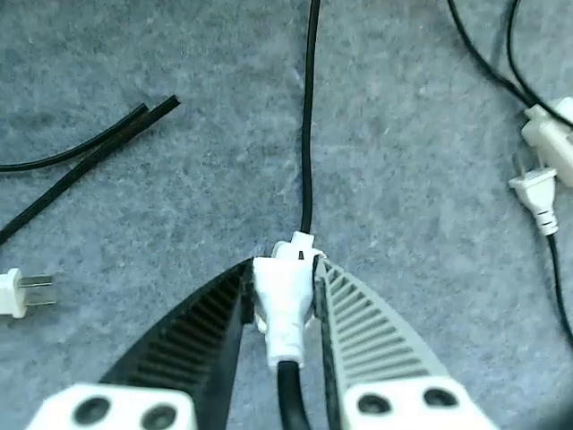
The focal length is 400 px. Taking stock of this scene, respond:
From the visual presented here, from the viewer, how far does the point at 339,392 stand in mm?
80

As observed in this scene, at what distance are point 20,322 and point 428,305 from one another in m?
0.232

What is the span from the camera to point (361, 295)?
11.1 cm

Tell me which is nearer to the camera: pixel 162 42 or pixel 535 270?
pixel 162 42

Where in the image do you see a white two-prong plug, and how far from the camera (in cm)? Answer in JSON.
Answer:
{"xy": [285, 305], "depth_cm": 12.6}

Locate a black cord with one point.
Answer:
(309, 107)

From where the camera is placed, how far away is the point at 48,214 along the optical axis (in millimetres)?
214

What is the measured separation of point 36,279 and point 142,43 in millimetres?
138

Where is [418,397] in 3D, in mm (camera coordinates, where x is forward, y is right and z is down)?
(74, 24, 33)

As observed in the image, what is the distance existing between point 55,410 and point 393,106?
0.705 feet

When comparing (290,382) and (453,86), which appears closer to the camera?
(290,382)

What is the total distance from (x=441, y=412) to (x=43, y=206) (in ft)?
0.698

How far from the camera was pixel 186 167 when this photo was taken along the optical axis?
8.72 inches

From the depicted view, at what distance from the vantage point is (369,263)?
240 mm

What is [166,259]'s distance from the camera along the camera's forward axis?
22.5 centimetres

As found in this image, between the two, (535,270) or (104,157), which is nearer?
(104,157)

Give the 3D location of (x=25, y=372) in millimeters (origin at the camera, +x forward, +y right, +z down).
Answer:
(221, -143, 86)

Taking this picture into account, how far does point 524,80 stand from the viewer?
23.7 cm

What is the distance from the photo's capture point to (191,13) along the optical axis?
0.217 meters
